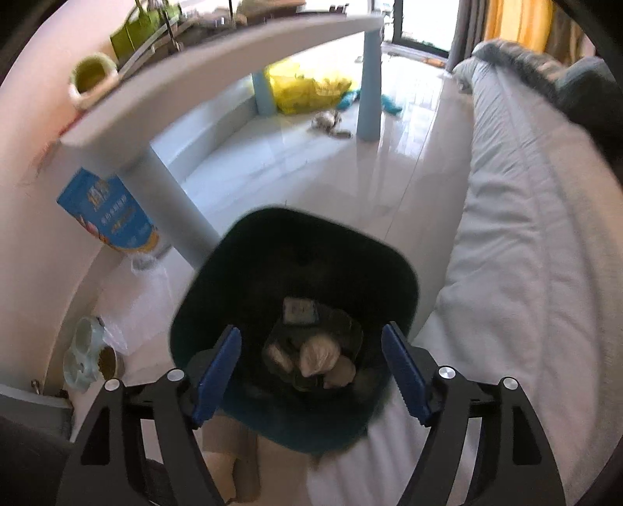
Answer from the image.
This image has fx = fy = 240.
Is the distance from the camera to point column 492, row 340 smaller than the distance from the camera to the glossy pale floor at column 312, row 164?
yep

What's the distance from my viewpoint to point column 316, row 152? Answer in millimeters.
724 millimeters

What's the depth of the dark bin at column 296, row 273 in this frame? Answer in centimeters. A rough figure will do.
41 centimeters

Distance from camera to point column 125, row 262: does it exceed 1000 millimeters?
nope

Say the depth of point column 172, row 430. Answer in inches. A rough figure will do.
2 inches

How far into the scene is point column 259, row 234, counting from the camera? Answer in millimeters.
296 millimeters

